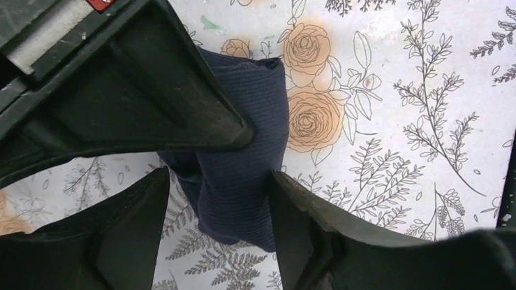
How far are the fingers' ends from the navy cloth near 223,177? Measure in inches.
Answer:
0.2
